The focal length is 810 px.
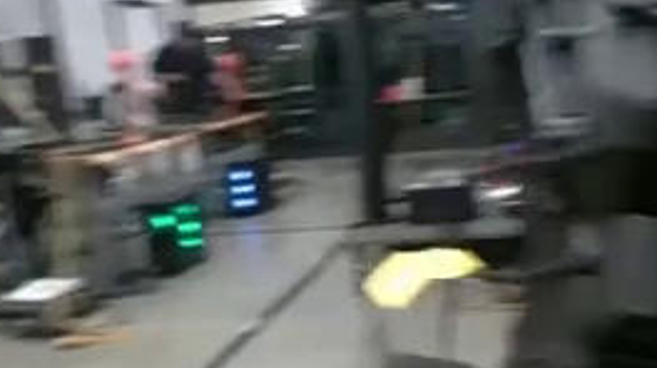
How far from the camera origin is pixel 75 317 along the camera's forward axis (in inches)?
171.72

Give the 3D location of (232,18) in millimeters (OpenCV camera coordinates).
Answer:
(-624, -1108, 5857)

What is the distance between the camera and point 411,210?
116.6 centimetres

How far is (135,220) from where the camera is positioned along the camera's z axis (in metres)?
5.037

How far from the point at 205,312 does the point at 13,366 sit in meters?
0.924

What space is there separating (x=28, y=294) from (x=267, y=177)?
82.84 inches

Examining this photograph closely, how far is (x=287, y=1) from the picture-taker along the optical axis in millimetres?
5909

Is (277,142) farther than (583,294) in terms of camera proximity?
Yes

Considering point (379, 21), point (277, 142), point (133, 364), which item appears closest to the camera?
point (379, 21)

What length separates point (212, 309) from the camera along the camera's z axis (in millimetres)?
4275

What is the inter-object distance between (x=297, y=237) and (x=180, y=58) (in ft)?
4.668

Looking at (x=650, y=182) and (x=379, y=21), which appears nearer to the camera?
(x=650, y=182)

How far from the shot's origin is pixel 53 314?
4166 millimetres

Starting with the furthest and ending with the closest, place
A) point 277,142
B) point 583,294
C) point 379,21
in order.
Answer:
point 277,142 > point 379,21 > point 583,294

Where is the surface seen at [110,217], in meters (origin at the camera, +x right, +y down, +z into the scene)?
(-1.237, 0.212, 4.897)

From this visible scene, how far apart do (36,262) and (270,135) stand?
1.881 metres

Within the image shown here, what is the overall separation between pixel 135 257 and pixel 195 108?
4.158 ft

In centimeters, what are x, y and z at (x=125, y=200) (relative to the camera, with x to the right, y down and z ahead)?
(-117.9, 11.4, 501.9)

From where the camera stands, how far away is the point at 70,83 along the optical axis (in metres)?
5.615

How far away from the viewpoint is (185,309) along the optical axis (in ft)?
14.220

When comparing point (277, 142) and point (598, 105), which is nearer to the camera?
point (598, 105)

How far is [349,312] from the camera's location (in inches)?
154.98

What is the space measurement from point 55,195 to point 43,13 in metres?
1.514
